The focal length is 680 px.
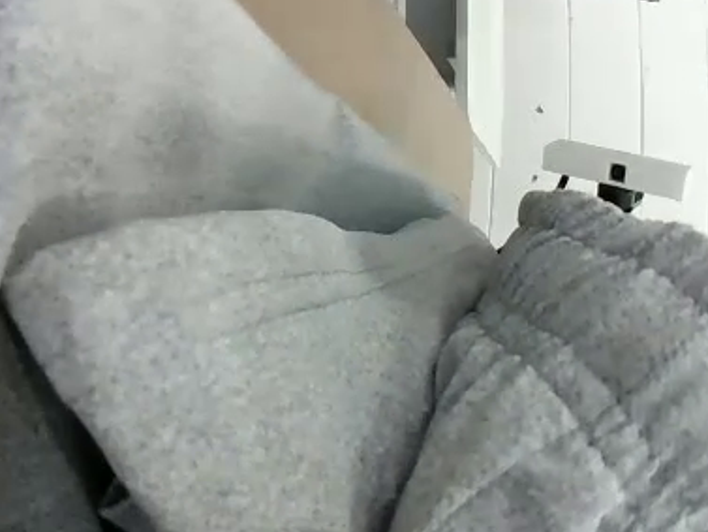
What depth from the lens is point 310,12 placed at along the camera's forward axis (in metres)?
0.238

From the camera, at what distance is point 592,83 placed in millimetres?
1589

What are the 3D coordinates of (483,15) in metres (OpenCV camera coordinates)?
(0.185, -0.344, 0.891)

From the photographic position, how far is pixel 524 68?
1.620m

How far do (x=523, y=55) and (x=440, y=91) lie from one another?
122.7cm

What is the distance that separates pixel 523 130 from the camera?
163.7 centimetres

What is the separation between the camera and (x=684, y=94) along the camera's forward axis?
1.546 metres

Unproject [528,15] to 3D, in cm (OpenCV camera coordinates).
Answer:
(45.2, -62.4, 160.3)

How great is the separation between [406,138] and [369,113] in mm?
85

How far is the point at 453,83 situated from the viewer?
0.764m

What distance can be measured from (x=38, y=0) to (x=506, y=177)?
1649 millimetres

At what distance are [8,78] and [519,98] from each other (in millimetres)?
1670

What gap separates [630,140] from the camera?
1586 millimetres

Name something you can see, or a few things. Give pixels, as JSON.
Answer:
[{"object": "ribbed waistband", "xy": [645, 391]}]

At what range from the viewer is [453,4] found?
764 mm
